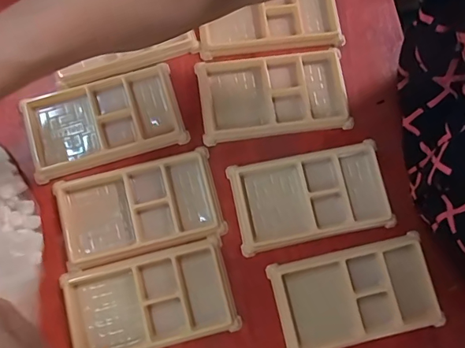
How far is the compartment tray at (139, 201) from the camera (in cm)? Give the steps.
Edges: (61, 227), (215, 190)
True size ~ 13.9 cm
Apparent size = sqrt((215 - 61)**2 + (227 - 190)**2) = 158 px
Focal length ~ 450 px
Distance from the camera = focal length * true size / apparent size = 450 * 13.9 / 158 = 39.6 cm
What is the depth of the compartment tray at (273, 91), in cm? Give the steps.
Edges: (201, 105), (345, 88)
True size ~ 13.7 cm
Apparent size = sqrt((345 - 201)**2 + (105 - 88)**2) = 145 px
Distance from the camera = focal length * true size / apparent size = 450 * 13.7 / 145 = 42.5 cm
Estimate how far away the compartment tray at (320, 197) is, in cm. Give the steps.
Edges: (236, 212), (384, 183)
True size ~ 13.5 cm
Apparent size = sqrt((384 - 236)**2 + (212 - 183)**2) = 151 px
Distance from the camera = focal length * true size / apparent size = 450 * 13.5 / 151 = 40.2 cm
